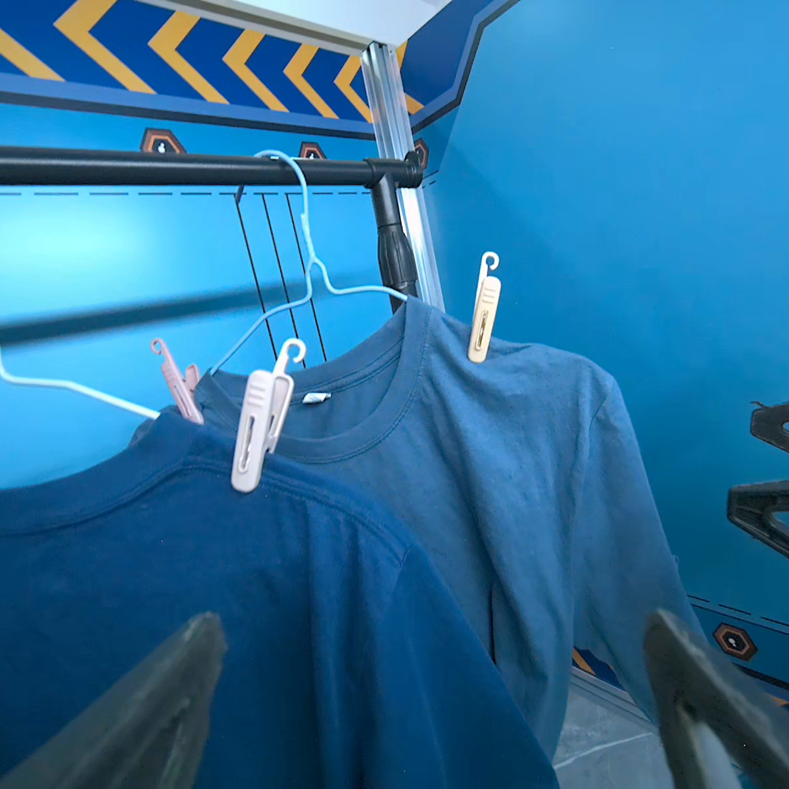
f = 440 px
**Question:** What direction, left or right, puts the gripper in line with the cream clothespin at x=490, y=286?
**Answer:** right

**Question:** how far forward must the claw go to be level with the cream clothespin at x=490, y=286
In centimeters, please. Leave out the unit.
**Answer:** 24.6

